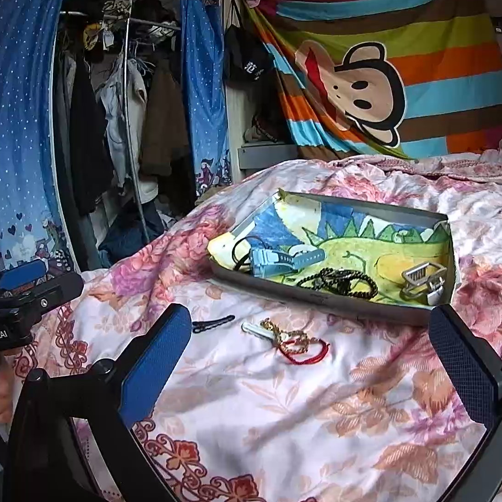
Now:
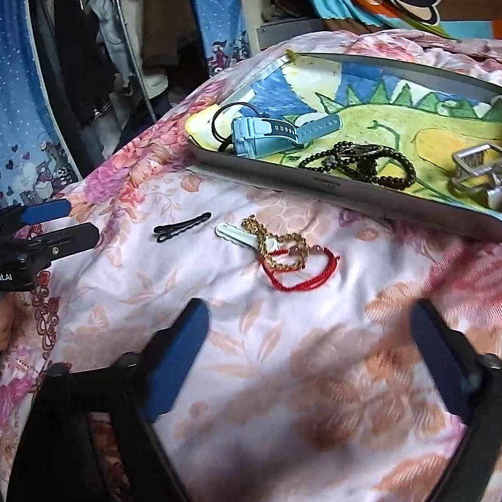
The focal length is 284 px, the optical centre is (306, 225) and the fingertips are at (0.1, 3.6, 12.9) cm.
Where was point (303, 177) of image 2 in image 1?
[302, 294]
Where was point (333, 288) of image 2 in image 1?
[328, 363]
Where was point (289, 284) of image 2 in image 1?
[300, 360]
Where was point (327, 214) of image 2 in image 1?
[318, 318]
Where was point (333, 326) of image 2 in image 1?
[330, 384]
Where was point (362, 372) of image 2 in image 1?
[355, 399]
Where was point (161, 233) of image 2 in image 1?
[196, 326]
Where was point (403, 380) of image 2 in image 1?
[380, 401]
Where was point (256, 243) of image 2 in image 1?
[273, 336]
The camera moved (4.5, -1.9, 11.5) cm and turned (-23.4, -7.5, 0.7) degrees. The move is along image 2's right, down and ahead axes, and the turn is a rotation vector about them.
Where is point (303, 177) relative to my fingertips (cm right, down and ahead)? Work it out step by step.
In image 1: (302, 294)
Lens distortion: small
Without the rotation = (302, 294) rotated by (23.4, 7.5, -0.7) degrees = (340, 176)
Shift in x = 340 − 303 = 37 px
Pixels from centre = 340 − 306 = 34 px
Depth = (focal length × move right − pixels from centre × move ahead) ÷ shift = (284 × 4.5 − 34 × 11.5) ÷ 37 = (1278 − 391) ÷ 37 = 887 ÷ 37 = 24.0 cm
Right of the camera = (x − centre x) × depth ÷ focal length = (303 − 306) × 24.0 ÷ 284 = -0.3 cm
Down from the camera = (y − centre y) × depth ÷ focal length = (177 − 225) × 24.0 ÷ 284 = -4.1 cm
Offset = (right, down, depth) − fingertips = (-0.3, -4.1, 24.0) − (0.1, 3.6, 12.9) = (-0.4, -7.7, 11.1) cm
Would closing now pinch that exact spot? no
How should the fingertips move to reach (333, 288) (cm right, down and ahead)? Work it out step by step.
In image 1: (328, 363)
Lens distortion: too large to triangulate
Depth by eye ≈ 19.9 cm
Right of the camera ≈ 1.9 cm
Down from the camera ≈ 4.6 cm
Offset = (right, down, depth) − fingertips = (1.9, 4.6, 19.9) − (0.1, 3.6, 12.9) = (1.8, 1.0, 7.0) cm
Would closing now pinch that exact spot? no
